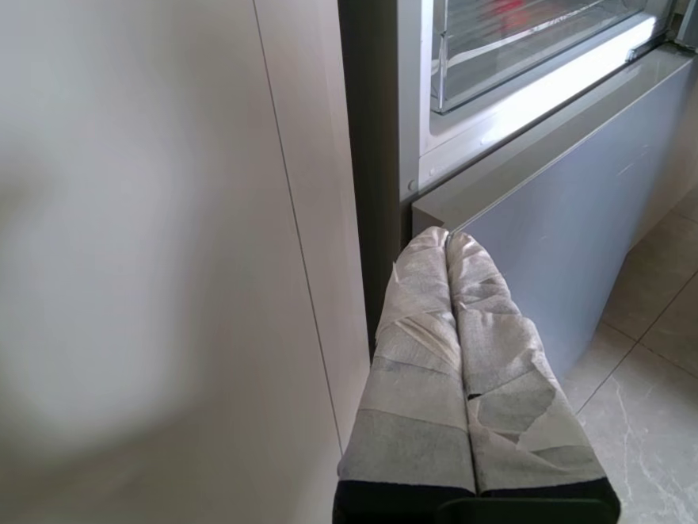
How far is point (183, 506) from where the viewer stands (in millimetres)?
510

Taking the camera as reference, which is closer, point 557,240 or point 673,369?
point 557,240

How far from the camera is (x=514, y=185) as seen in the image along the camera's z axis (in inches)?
20.24

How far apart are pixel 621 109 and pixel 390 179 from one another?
349 mm

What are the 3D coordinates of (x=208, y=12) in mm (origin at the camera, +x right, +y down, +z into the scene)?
(-77, -138, 297)

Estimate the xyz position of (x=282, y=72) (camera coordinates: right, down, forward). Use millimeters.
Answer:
(-43, -125, 351)

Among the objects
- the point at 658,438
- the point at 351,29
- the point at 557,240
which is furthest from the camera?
the point at 658,438

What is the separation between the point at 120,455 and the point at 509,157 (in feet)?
1.51

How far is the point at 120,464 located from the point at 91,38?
0.32m

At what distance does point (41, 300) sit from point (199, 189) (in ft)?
0.36

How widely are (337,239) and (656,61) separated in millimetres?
566

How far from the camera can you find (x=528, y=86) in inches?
21.94

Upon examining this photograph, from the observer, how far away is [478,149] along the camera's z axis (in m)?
0.54

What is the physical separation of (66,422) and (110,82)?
22.8 centimetres

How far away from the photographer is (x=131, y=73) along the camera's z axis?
286 millimetres

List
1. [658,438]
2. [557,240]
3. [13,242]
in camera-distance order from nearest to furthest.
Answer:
[13,242], [557,240], [658,438]

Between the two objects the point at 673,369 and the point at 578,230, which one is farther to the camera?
the point at 673,369

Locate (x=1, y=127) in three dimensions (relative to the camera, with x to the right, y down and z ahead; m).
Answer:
(-0.161, -0.062, 0.258)

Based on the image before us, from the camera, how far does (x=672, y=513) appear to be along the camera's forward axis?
0.98 meters

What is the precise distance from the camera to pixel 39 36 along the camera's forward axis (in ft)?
0.82

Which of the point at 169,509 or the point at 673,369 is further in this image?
the point at 673,369

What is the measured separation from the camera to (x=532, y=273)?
2.189 ft

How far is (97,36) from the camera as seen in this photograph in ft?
0.88
